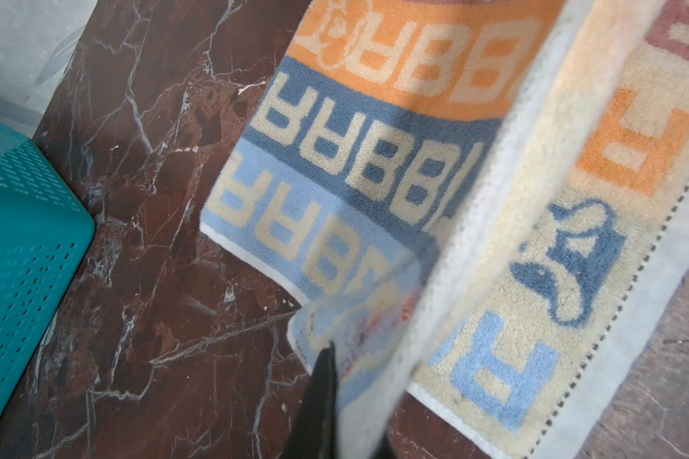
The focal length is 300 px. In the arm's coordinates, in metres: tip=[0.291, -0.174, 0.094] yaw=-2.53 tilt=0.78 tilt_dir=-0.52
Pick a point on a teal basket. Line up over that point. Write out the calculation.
Teal basket: pixel (3, 225)
Going straight down, the gripper lands at: (396, 322)
Offset right in the picture ≈ -0.268 m
Offset up in the picture ≈ 0.060 m
Picture right, in the arm's axes = (cos(yaw), sin(yaw)) = (cos(-2.53), sin(-2.53)) = (-0.819, -0.574)
Picture up, in the arm's axes = (-sin(yaw), cos(yaw)) = (0.574, -0.819)
Move = offset right × picture right + offset up × picture up = -0.268 × (-0.819, -0.574) + 0.060 × (0.574, -0.819) = (0.254, 0.105) m
Target = tip + move = (0.291, -0.174) + (0.254, 0.105) = (0.545, -0.069) m
Distance to move = √(0.254² + 0.105²) = 0.275 m
Already lined up (within 0.02 m)? 0.275 ≥ 0.02, so no
